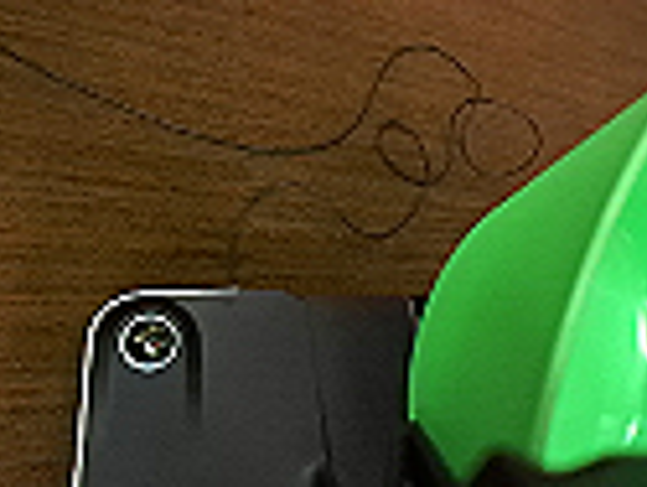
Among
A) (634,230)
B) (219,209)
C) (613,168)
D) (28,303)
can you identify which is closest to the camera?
(613,168)

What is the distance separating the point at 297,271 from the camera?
87.0 centimetres

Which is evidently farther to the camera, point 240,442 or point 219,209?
point 219,209

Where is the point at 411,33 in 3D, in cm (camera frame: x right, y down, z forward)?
(23.4, -55.8, 123.6)

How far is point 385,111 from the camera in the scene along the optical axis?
1099 millimetres

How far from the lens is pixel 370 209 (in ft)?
3.224

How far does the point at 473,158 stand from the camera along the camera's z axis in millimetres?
1174

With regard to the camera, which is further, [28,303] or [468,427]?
[28,303]

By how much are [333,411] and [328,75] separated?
79.1 centimetres

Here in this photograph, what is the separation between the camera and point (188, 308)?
497 mm

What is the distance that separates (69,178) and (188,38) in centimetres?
37.5

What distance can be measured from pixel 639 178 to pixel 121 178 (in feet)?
2.580

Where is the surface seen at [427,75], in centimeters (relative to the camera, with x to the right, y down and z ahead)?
(27.0, -43.8, 120.7)

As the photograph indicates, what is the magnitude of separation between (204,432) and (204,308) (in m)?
0.123

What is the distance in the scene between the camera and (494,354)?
10.9cm

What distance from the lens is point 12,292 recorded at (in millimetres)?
689

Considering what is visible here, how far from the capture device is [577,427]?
17.1 centimetres

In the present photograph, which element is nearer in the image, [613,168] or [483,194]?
[613,168]

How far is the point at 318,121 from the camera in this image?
3.292ft

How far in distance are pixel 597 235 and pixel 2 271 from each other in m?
0.791

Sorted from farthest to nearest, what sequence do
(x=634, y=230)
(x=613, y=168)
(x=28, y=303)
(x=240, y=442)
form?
1. (x=28, y=303)
2. (x=240, y=442)
3. (x=634, y=230)
4. (x=613, y=168)

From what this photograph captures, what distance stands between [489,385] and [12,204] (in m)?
0.803

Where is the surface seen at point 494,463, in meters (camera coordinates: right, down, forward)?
(0.027, 0.035, 0.072)
